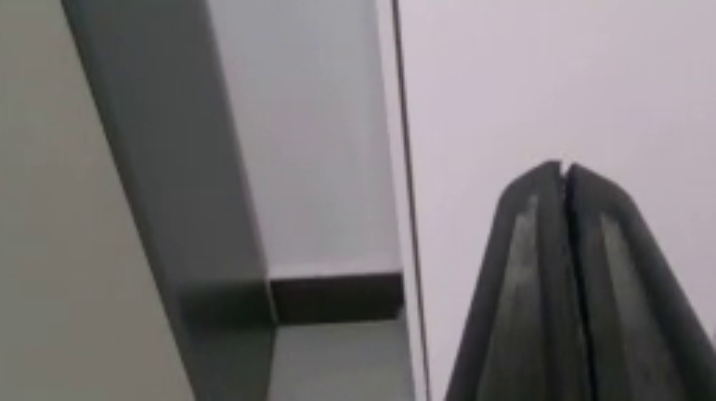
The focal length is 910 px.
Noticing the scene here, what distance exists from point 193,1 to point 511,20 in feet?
1.105

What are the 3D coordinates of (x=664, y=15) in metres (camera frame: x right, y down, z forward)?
(0.180, -0.109, 0.519)

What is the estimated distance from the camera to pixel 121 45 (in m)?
0.608

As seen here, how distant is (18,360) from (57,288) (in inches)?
3.40

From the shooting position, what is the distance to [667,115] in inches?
22.07

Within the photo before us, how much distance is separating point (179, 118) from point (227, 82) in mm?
151

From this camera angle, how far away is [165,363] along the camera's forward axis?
2.357 ft

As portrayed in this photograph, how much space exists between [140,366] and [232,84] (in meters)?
0.279

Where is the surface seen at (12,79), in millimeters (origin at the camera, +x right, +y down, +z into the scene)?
(-200, -71, 572)

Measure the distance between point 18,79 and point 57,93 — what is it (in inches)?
0.87

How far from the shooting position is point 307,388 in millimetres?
961

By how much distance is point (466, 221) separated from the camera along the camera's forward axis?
0.629m

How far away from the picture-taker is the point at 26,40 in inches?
21.90

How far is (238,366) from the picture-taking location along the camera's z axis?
2.822 ft

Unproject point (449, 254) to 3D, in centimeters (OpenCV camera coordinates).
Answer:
(6.8, 3.9, 65.4)

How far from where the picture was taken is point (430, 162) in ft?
1.979

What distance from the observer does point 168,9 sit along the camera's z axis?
2.331ft
